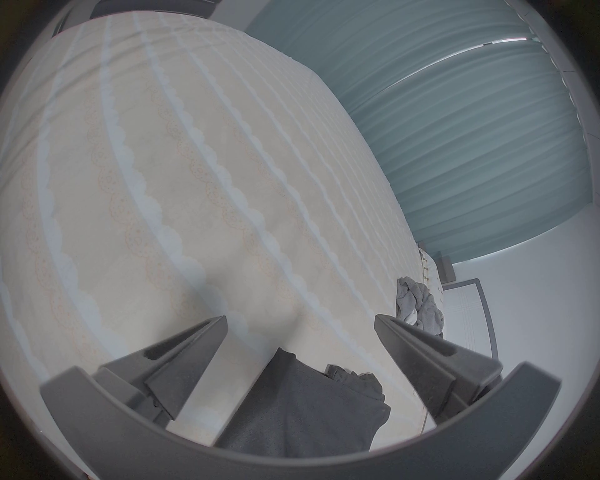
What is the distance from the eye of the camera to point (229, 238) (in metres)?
0.136

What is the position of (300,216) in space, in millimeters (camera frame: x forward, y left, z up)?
(211, -2, 32)

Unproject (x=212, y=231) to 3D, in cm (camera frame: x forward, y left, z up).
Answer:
(12.7, 7.3, 0.8)

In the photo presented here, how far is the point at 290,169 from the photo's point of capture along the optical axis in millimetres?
226

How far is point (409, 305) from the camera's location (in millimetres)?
377

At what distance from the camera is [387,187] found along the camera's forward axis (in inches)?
33.22

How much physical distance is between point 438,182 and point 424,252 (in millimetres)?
587

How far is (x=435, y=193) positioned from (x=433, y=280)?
0.734 meters

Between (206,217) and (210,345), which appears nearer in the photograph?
(210,345)

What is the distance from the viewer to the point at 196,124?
136 mm

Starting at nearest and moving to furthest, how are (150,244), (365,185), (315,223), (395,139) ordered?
(150,244), (315,223), (365,185), (395,139)

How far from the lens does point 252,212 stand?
0.525ft

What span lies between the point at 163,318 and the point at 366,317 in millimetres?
285

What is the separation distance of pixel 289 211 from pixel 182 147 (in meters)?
0.138

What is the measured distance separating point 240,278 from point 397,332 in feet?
0.395

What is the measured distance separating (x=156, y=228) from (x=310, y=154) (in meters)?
0.272

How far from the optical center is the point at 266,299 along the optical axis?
0.472 feet

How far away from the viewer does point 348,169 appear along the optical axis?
0.409 metres

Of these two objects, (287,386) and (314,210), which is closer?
(287,386)

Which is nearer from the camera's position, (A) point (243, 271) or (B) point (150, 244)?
(B) point (150, 244)

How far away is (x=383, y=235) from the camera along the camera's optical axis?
455 millimetres

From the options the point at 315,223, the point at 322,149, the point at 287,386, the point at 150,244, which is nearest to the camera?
the point at 150,244

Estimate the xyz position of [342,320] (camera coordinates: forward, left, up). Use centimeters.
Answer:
(21.0, -6.1, -11.2)
